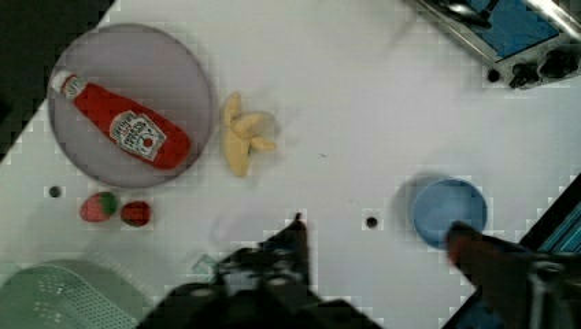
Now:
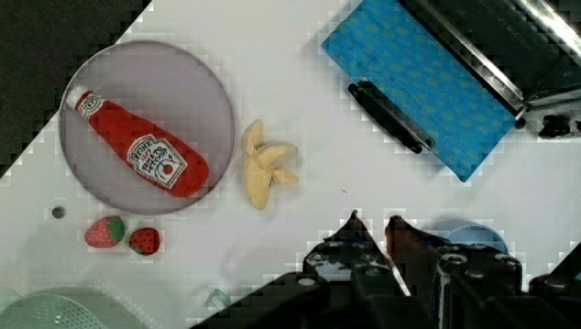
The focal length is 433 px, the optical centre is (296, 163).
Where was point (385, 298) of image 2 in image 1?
on the gripper
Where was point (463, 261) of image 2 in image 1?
on the gripper
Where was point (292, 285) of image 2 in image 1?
on the gripper
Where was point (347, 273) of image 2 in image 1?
on the gripper
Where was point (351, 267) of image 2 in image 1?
on the gripper
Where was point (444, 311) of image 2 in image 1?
on the gripper
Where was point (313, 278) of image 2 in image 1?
on the gripper
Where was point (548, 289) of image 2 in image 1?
on the gripper
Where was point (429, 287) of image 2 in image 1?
on the gripper
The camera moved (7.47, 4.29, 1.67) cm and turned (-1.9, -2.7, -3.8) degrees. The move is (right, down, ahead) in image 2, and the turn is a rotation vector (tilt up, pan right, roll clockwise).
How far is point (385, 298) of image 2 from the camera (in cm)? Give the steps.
In image 1: it moves with the camera, so can't triangulate
Depth by eye ≈ 9.5 cm
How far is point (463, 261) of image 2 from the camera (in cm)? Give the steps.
In image 1: it moves with the camera, so can't triangulate
Depth by eye ≈ 12.4 cm
